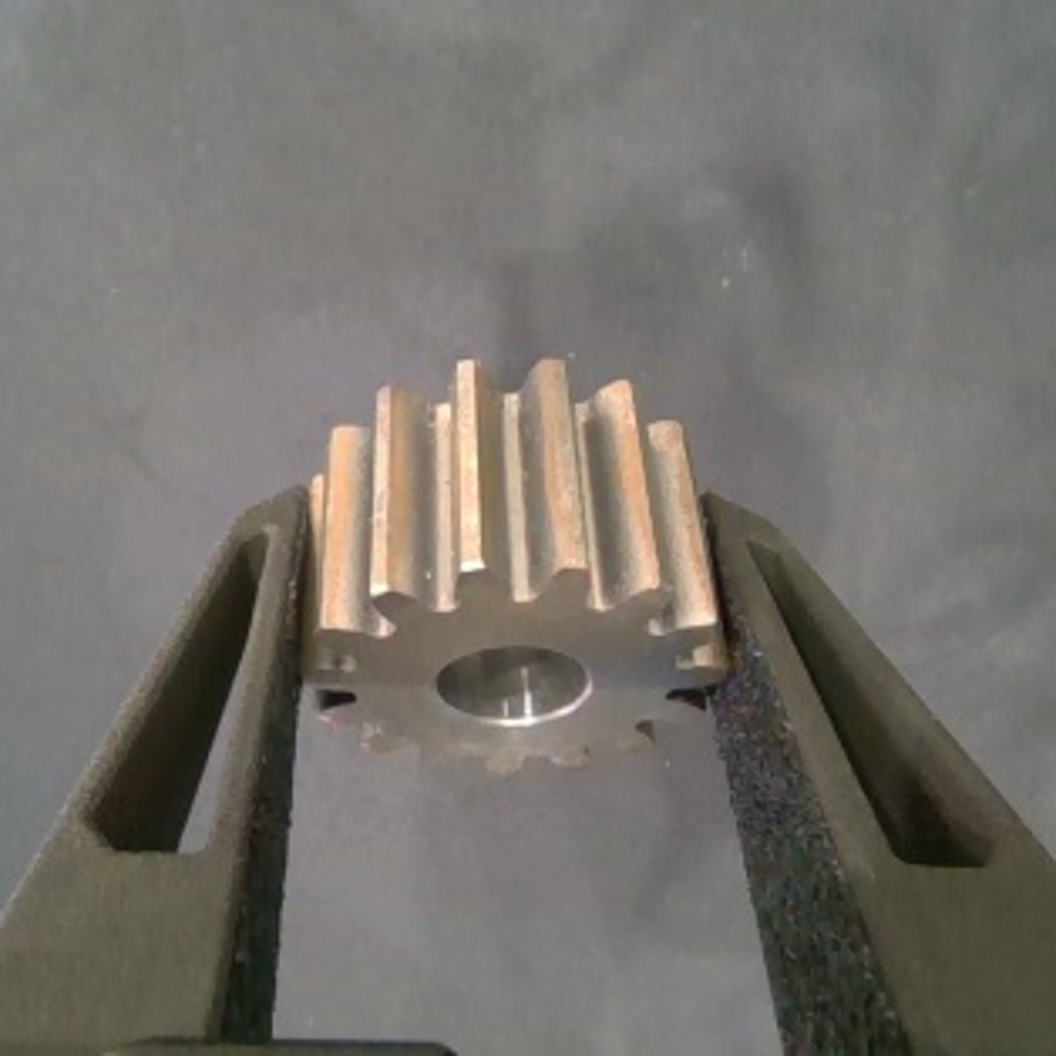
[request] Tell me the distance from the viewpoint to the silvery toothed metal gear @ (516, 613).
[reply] 10.4 centimetres
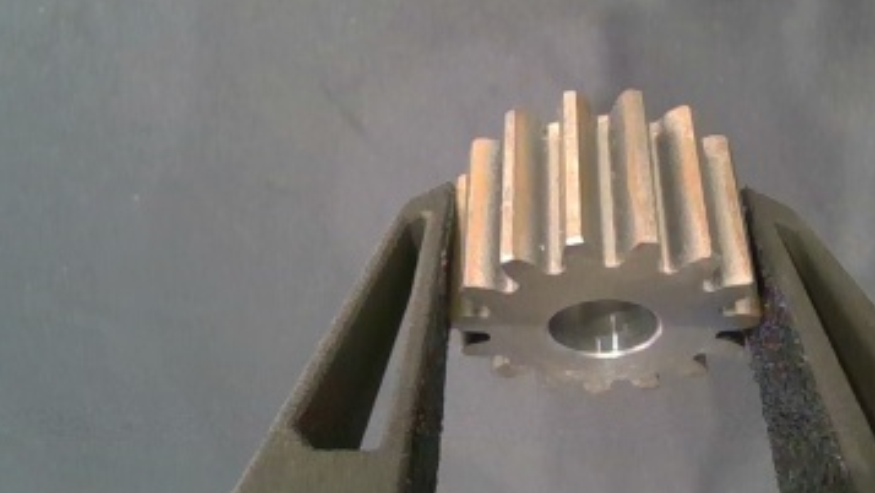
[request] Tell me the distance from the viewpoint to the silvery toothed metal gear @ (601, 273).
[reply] 10.3 centimetres
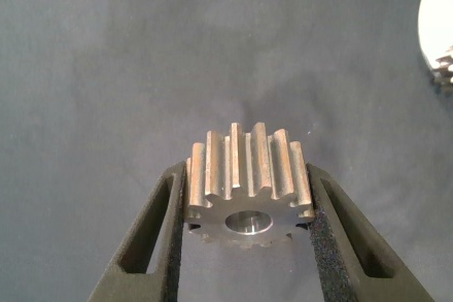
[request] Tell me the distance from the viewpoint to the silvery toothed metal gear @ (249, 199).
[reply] 10.3 centimetres
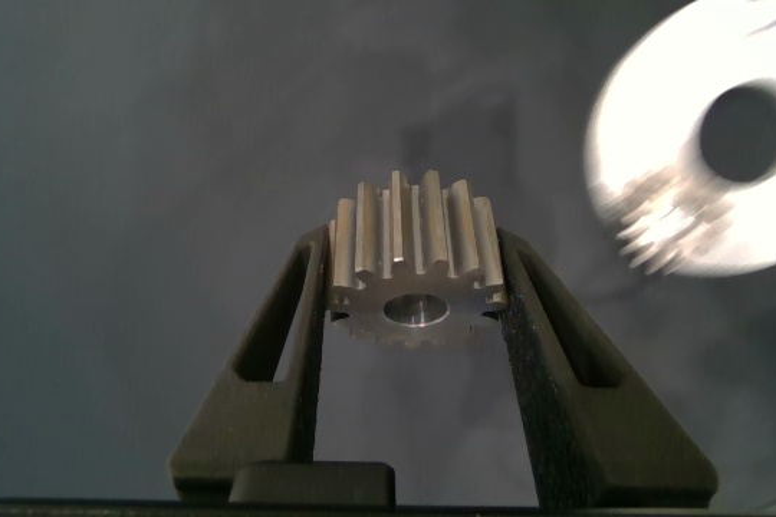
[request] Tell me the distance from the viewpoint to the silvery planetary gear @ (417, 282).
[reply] 10.6 centimetres
